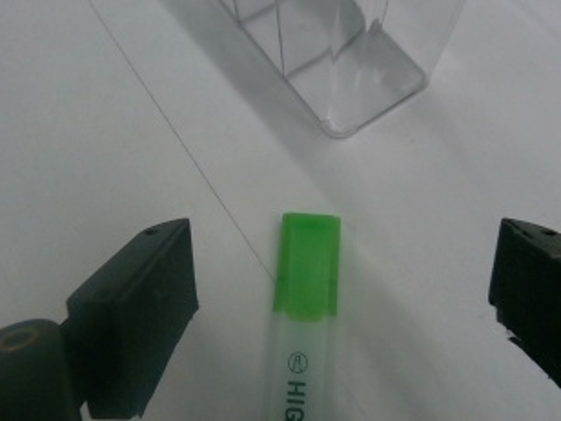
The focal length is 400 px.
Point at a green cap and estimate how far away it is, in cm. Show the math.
Pixel: (308, 256)
Edges: (304, 320), (309, 216)
Apparent size = √((309 - 304)² + (320 - 216)²) = 104 px
Real size ≈ 4.0 cm
Distance = focal length · real size / apparent size = 400 · 4.0 / 104 = 15.4 cm
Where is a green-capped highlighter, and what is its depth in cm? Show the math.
Pixel: (295, 412)
Edges: (272, 324), (332, 327)
Apparent size = √((332 - 272)² + (327 - 324)²) = 60 px
Real size ≈ 2.2 cm
Distance = focal length · real size / apparent size = 400 · 2.2 / 60 = 14.7 cm
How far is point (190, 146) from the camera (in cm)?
18.2
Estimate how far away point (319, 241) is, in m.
0.15
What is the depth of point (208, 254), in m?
0.17
